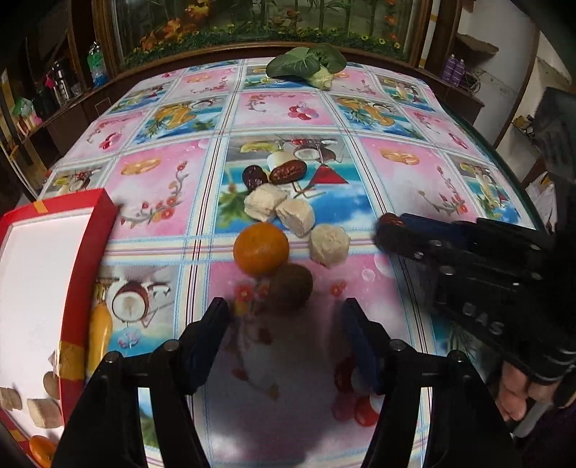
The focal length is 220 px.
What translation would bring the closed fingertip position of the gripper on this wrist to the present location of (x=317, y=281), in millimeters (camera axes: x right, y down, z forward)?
(20, -11, 5)

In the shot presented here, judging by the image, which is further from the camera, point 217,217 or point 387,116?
point 387,116

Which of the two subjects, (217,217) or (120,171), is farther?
(120,171)

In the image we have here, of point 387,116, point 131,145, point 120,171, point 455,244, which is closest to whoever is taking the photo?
point 455,244

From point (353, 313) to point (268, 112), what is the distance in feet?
0.849

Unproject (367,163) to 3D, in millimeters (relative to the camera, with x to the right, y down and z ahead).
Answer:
(81, -80, 201)

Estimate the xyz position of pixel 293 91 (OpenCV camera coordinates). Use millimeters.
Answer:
(12, -250, 302)

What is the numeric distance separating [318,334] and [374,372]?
0.052 metres

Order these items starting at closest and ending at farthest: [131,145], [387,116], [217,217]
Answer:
[217,217] < [131,145] < [387,116]

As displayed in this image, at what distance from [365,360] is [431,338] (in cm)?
7.5

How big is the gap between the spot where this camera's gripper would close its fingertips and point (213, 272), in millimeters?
49

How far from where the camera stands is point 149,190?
0.173 m

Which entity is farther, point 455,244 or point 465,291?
point 455,244

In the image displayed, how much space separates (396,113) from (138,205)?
1.260 ft

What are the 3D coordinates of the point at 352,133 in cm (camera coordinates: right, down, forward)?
(7.8, -12.9, 23.0)

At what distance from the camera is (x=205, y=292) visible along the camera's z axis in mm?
128

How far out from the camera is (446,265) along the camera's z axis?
0.086m

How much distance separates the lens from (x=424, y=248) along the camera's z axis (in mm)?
105

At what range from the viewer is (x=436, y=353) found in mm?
108

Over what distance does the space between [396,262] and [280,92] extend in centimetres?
30.9

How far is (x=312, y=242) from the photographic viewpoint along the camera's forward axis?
132 mm

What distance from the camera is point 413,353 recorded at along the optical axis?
67mm

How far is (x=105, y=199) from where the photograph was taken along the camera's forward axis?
0.137 m

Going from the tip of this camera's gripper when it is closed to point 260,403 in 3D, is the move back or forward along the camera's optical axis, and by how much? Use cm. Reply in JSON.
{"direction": "back", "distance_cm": 3.5}

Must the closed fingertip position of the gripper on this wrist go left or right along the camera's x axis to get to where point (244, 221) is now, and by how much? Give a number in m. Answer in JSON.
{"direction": "left", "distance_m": 0.030}

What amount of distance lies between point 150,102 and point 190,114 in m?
0.150

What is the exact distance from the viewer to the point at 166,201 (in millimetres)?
166
